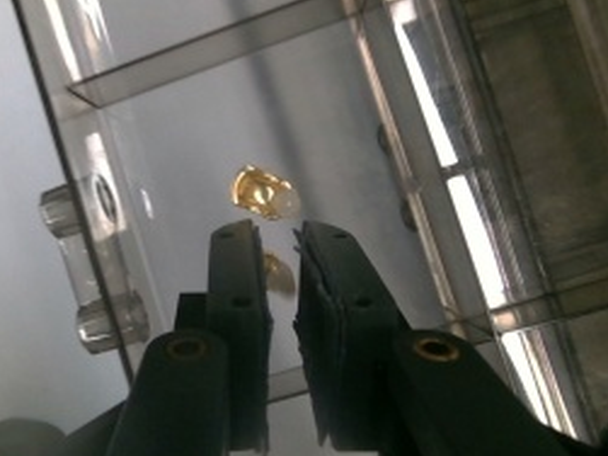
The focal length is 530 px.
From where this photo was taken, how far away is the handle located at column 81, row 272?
10.3 cm.
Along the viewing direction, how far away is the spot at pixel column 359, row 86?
18.7 cm.
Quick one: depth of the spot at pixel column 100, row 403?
17.9 cm.
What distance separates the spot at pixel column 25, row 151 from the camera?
17.8 cm.
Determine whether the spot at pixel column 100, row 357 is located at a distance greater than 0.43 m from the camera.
No.
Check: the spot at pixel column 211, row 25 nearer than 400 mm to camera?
Yes.
